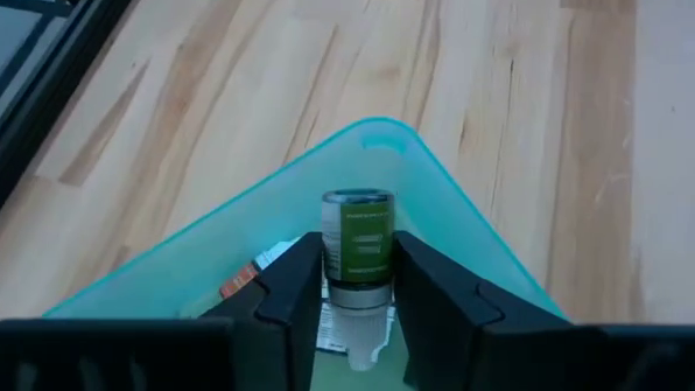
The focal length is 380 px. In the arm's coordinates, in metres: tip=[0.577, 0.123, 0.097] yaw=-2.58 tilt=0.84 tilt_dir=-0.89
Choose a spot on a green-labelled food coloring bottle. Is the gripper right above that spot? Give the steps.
Green-labelled food coloring bottle: pixel (358, 243)
Going straight down, the gripper lands at: (359, 250)
Offset right in the image ≈ 0.001 m
Offset up in the image ≈ -0.004 m
Image right, in the arm's axes = (cos(yaw), sin(yaw)) = (cos(-2.58), sin(-2.58)) = (-0.846, -0.533)
Image up, in the arm's axes = (-sin(yaw), cos(yaw)) = (0.533, -0.846)
Move = offset right × image right + offset up × image up = 0.001 × (-0.846, -0.533) + (-0.004) × (0.533, -0.846) = (-0.003, 0.003) m
Target = tip + move = (0.577, 0.123) + (-0.003, 0.003) = (0.574, 0.126) m
Length of the move = √((-0.003)² + 0.003²) = 0.004 m
Lined up (within 0.02 m)? 0.004 < 0.02, so yes
